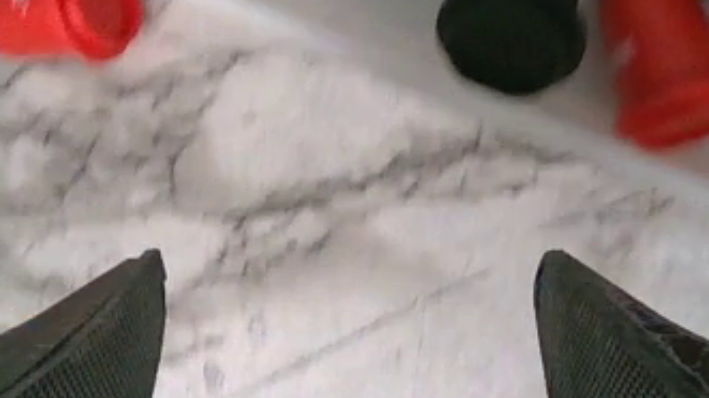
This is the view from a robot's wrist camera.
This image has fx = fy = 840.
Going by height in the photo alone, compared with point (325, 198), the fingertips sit lower.
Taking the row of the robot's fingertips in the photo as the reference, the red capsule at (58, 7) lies above it.
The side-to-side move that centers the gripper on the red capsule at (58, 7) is 8.3 cm to the left.
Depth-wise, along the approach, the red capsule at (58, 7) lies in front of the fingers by 11.4 cm.
